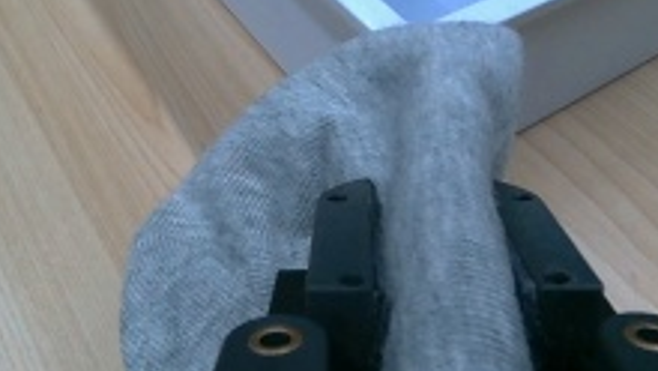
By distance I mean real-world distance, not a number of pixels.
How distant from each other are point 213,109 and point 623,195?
0.533ft

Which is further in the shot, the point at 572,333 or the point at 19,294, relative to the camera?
the point at 19,294

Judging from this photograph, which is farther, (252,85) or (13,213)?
(252,85)

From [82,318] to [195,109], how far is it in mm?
94

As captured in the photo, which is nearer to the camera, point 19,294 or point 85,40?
point 19,294

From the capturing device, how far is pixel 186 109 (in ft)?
0.871

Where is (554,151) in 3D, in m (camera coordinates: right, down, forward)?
(0.089, -0.013, 0.249)

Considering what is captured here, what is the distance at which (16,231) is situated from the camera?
23.2 cm

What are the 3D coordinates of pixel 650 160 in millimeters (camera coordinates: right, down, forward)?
(126, -10, 246)

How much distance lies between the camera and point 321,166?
130 mm

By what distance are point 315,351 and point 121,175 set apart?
193 mm

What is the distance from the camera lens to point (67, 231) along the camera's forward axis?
231mm

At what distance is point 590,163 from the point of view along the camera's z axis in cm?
24.5

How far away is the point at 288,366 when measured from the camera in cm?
6.7

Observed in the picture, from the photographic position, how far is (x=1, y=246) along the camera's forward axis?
0.228m

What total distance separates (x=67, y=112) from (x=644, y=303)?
0.746ft

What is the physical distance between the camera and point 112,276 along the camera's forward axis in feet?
0.724
